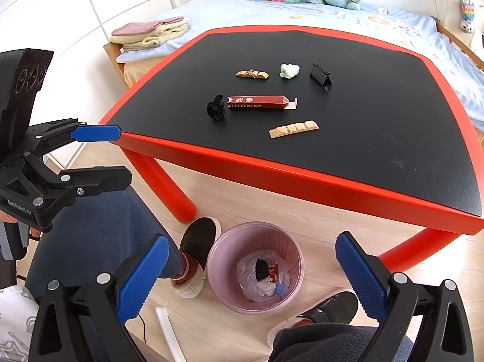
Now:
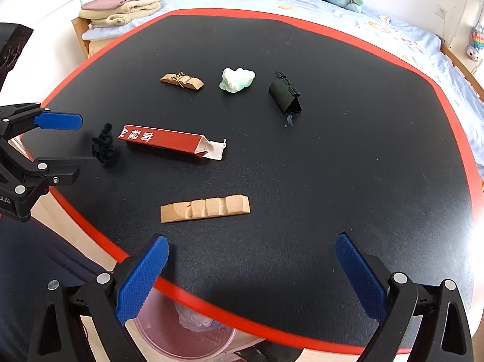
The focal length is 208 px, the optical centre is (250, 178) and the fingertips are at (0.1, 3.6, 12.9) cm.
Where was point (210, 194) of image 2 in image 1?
[296, 122]
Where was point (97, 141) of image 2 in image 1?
[214, 104]
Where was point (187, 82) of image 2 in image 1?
[258, 74]
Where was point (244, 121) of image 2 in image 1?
[301, 92]
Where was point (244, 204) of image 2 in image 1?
[315, 124]
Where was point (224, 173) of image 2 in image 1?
[298, 116]
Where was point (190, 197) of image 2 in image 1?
[285, 124]
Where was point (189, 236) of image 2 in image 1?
[290, 142]
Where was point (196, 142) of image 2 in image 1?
[282, 99]
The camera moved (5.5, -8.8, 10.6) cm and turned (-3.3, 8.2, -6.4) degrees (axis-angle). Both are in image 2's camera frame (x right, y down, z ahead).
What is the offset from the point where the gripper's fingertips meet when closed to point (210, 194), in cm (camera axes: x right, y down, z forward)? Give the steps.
Match in image 1: (296, 122)
Lens distortion: small
Without the rotation = (296, 122) rotated by (3.3, -8.2, 6.4) degrees = (273, 114)
Shift in y = 114 - 194 = -80 px
Pixels from centre = 114 - 178 = -64 px
Depth = (focal length * move down - pixels from centre * move ahead) / shift = (208 * (-8.8) - (-64) * 10.6) / (-80) = (-1830.4 - (-678.4)) / (-80) = -1152 / (-80) = 14.4 cm
Right of the camera = (x - centre x) * depth / focal length = (210 - 250) * 14.4 / 208 = -2.8 cm
Down from the camera = (y - centre y) * depth / focal length = (194 - 178) * 14.4 / 208 = 1.1 cm
From the fingertips = (right, down, depth) - fingertips = (-2.8, 1.1, 14.4) - (0.1, 3.6, 12.9) = (-2.9, -2.5, 1.5) cm
Between the fingers? no
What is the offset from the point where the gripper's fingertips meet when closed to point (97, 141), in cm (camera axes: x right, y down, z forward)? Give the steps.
Match in image 1: (214, 104)
Lens distortion: too large to triangulate
Estimated depth ≈ 13.5 cm
Right of the camera ≈ -12.5 cm
Down from the camera ≈ -3.0 cm
From the fingertips = (right, down, depth) - fingertips = (-12.5, -3.0, 13.5) - (0.1, 3.6, 12.9) = (-12.6, -6.6, 0.6) cm
Between the fingers? no
